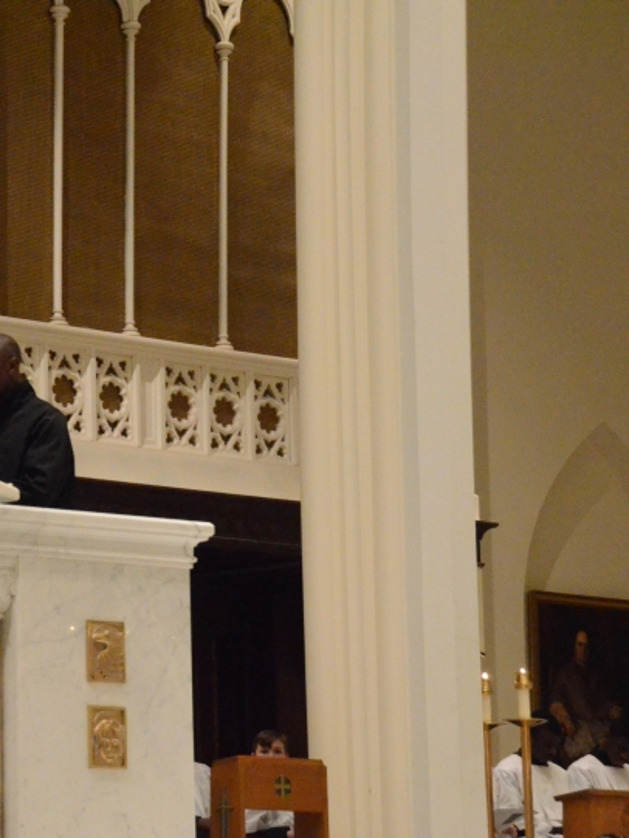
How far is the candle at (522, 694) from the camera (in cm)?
1415.1
